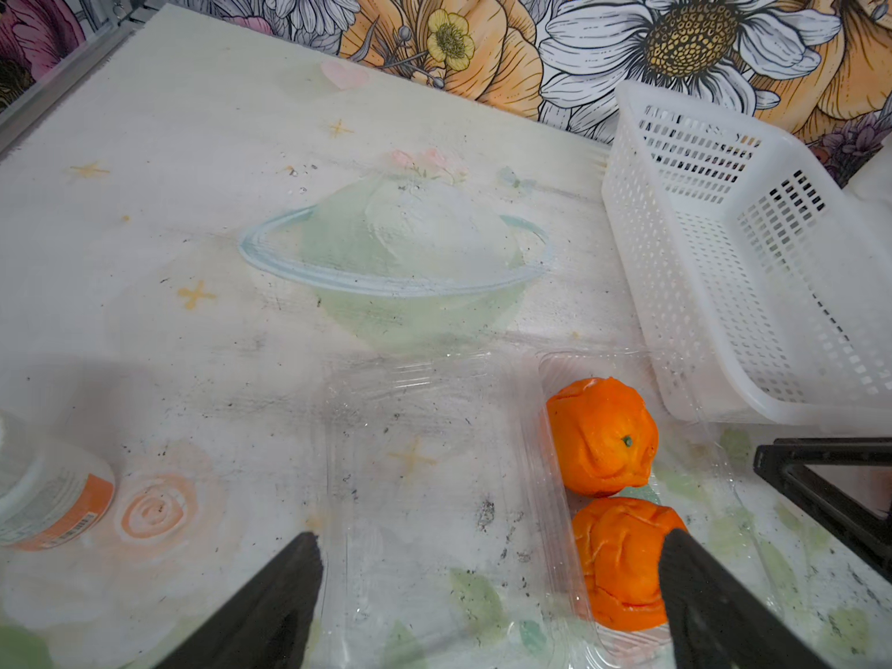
(1) In an upside-down mirrored copy of this picture, flipped only top to bottom, which half holds the orange located at x=602, y=422: right or left?
Solution: right
(2) From the camera's view, which way would the orange located at x=602, y=422 have to be slid to move it toward the gripper, left or right?
Solution: left
